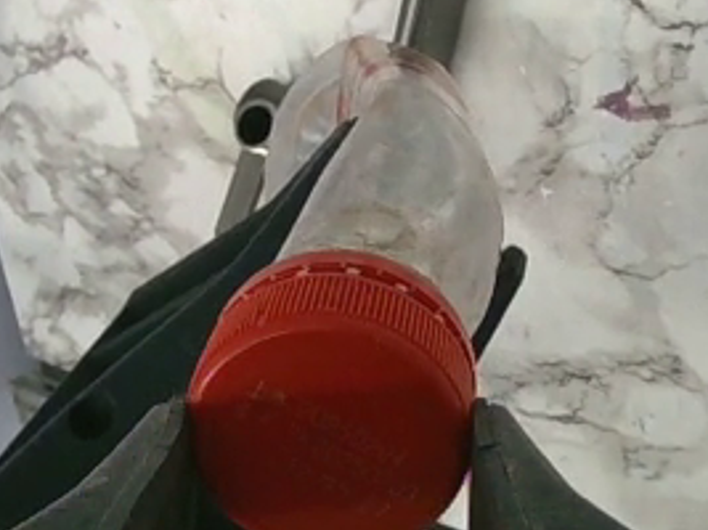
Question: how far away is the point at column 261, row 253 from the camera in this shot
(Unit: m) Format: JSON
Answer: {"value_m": 0.208}

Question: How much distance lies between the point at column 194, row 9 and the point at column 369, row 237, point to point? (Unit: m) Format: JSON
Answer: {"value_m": 0.364}

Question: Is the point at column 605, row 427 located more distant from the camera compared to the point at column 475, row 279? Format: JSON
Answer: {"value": true}

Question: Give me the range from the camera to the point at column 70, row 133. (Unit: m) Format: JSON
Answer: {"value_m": 0.622}

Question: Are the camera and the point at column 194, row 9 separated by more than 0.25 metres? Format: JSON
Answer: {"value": true}

